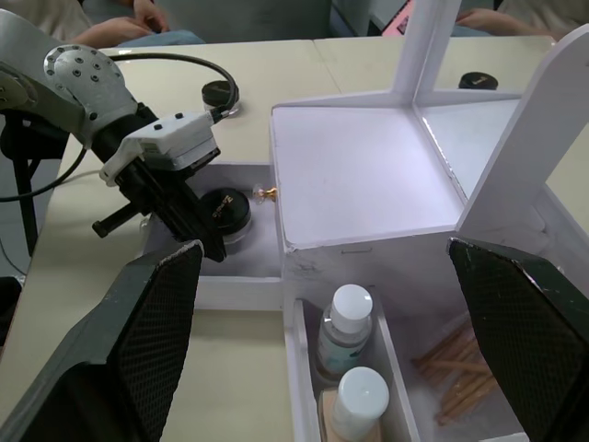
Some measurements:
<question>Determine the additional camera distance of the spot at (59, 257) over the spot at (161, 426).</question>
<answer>28.6 cm</answer>
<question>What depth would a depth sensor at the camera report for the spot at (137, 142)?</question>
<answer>24.8 cm</answer>
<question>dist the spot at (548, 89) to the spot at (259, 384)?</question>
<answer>26.6 cm</answer>
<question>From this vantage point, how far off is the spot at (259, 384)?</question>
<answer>28.4 cm</answer>
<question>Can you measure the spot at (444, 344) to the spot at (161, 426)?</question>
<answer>25.9 cm</answer>
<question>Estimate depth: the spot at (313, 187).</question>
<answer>26.0 cm</answer>
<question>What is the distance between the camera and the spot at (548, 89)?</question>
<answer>15.3 cm</answer>
